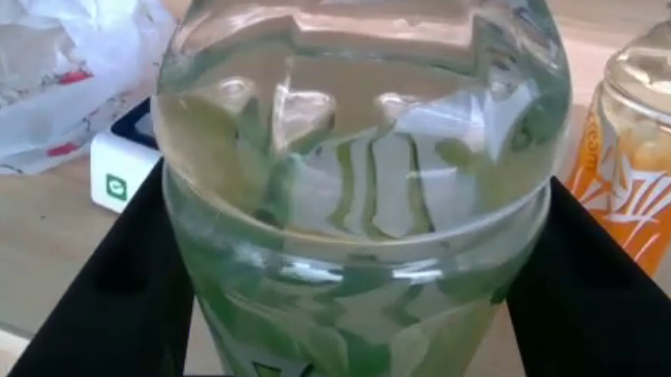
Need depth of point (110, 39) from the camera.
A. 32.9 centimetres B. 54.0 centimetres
B.

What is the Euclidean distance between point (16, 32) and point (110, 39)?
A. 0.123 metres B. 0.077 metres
A.

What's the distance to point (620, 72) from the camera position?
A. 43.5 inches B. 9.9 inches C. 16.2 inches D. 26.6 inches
B.

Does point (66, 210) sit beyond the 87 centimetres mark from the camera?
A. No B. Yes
A.

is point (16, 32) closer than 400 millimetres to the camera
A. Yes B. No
B.

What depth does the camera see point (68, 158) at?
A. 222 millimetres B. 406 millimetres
B.

